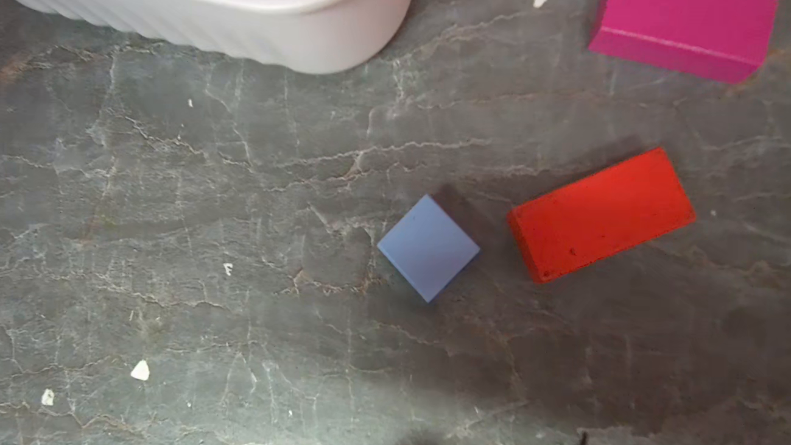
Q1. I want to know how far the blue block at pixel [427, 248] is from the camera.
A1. about 164 millimeters

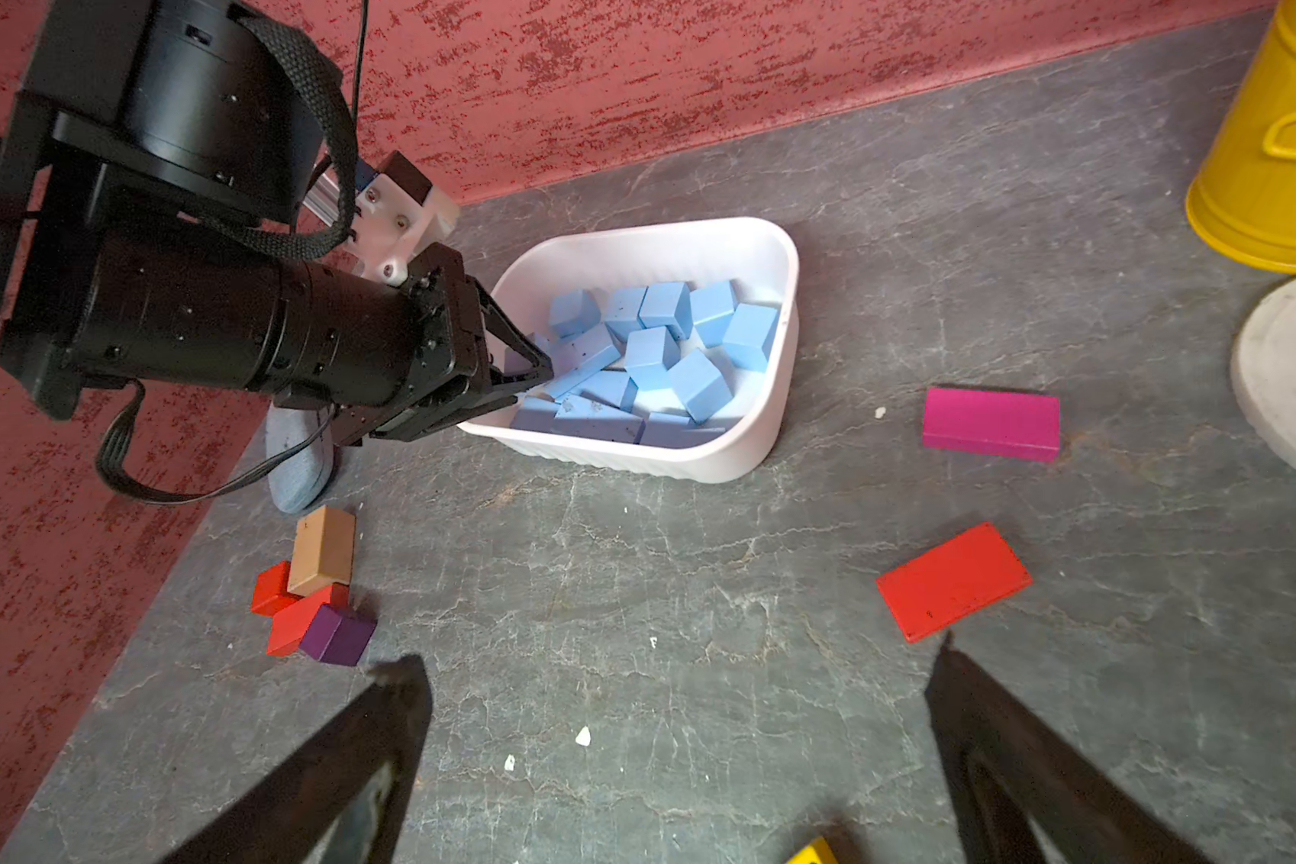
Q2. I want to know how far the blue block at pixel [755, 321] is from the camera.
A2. about 336 millimeters

